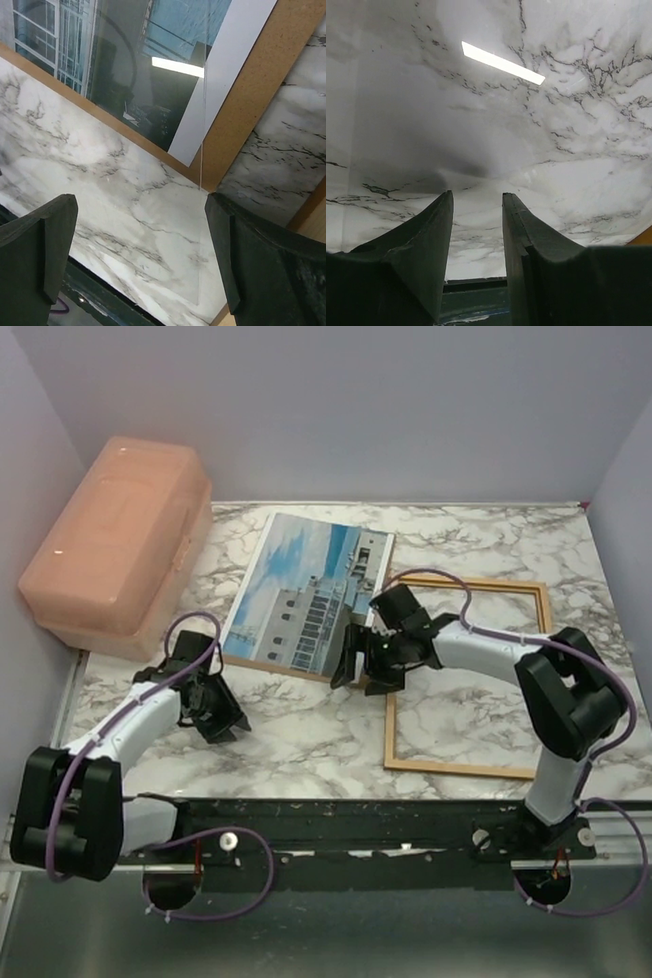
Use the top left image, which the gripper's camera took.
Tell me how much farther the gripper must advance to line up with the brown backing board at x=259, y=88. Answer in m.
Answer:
0.009
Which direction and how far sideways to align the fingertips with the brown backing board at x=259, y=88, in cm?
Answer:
right by 4.9
